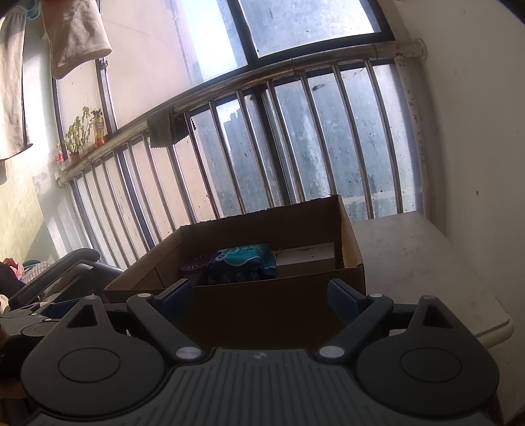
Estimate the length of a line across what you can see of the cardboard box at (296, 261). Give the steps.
True size ≈ 8.9 cm
Edges: (276, 264), (334, 256)
Size in the image = √((334 - 276)² + (264 - 256)²) = 59 px
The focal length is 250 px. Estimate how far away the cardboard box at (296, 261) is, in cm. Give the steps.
Depth = focal length · true size / size in the image = 250 · 8.9 / 59 = 37.7 cm
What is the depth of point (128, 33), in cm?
88.7
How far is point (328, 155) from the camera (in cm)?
81.5
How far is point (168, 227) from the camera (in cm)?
112.9
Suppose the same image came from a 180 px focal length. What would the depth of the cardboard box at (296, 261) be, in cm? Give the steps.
Depth = focal length · true size / size in the image = 180 · 8.9 / 59 = 27.2 cm
